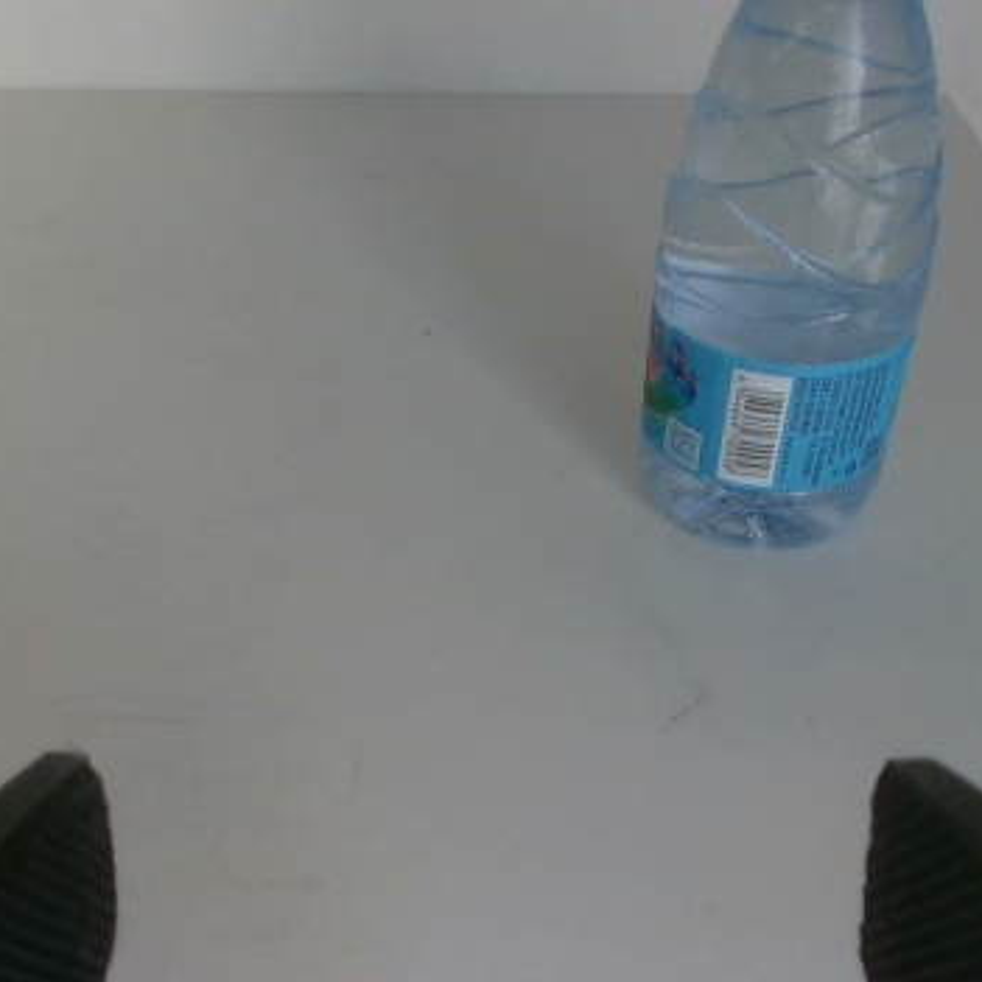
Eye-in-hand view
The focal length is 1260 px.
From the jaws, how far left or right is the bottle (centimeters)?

Right 7.7 centimetres

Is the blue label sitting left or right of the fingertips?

Right

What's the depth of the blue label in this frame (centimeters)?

31.1 centimetres

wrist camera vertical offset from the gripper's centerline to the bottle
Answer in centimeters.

Up 3.1 centimetres

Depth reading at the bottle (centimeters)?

28.8 centimetres

